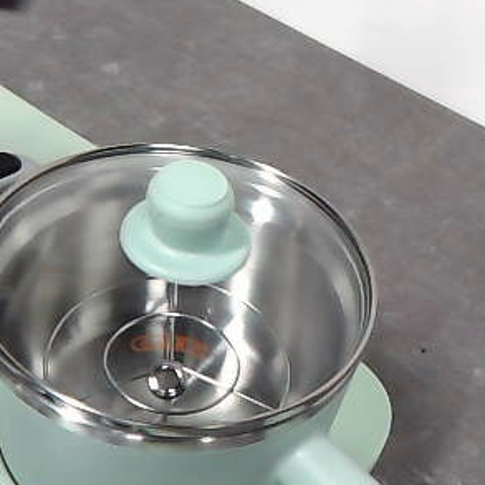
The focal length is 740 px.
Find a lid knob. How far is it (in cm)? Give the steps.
Position in the image: (184, 235)
Edges: (159, 277), (226, 179)
Apparent size = √((226 - 159)² + (277 - 179)²) = 119 px
Actual size ≈ 4.3 cm
Distance from the camera = focal length · actual size / apparent size = 740 · 4.3 / 119 = 26.7 cm
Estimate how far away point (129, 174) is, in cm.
33.3
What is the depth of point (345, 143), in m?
0.642
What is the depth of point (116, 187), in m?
0.333
